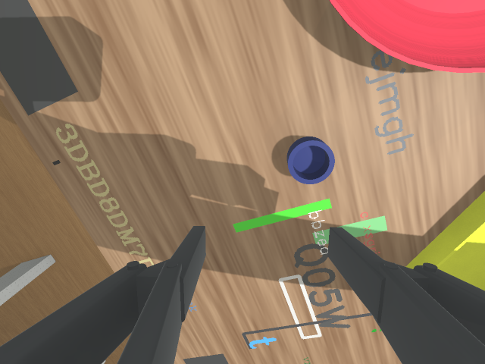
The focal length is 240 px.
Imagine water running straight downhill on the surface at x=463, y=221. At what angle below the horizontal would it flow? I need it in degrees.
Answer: 90
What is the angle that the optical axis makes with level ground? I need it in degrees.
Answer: 68
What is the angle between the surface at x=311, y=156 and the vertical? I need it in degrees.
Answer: 90
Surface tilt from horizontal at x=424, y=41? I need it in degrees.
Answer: 31
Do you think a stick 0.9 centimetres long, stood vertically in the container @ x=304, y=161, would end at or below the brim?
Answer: yes
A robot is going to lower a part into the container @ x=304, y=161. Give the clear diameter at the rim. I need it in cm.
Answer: 2.5
